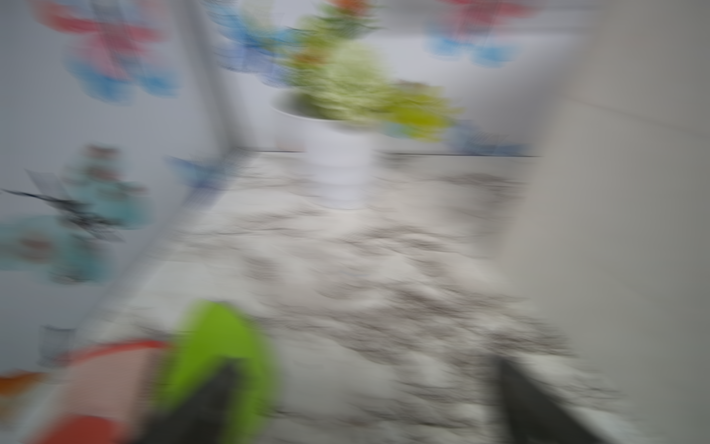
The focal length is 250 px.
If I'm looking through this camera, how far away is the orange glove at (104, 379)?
Roughly 17.4 cm.

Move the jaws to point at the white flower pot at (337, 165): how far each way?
Left 2.3 cm; up 1.9 cm.

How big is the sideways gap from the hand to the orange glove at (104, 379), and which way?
Left 17.8 cm.

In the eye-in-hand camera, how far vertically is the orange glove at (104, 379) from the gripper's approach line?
Down 8.0 cm.

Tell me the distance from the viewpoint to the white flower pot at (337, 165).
Roughly 27.7 cm.

